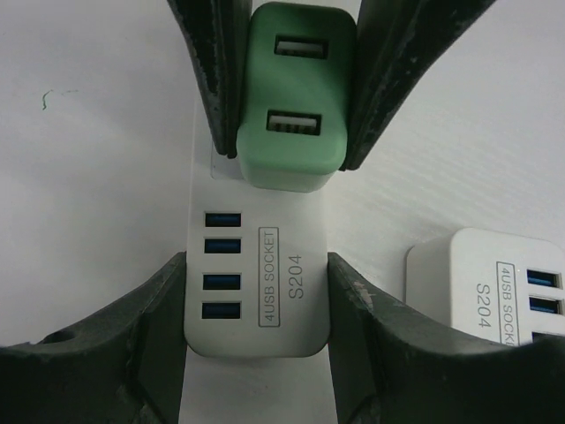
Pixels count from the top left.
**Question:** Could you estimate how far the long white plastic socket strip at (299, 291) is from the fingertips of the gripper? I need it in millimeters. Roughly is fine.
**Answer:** 27

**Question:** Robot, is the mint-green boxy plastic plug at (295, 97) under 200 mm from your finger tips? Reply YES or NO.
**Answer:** YES.

